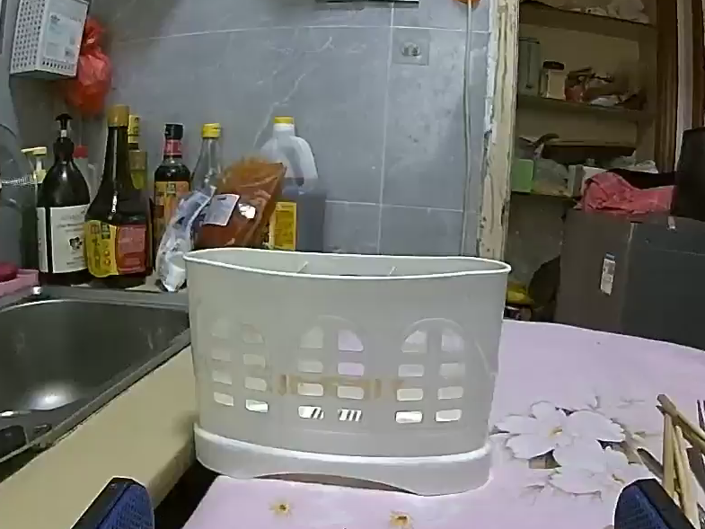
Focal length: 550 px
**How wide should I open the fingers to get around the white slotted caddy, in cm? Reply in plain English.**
17.8 cm, roughly.

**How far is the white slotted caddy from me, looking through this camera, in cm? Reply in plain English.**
The white slotted caddy sits about 29.4 cm away.

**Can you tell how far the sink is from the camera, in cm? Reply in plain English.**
It's 66.6 cm away.

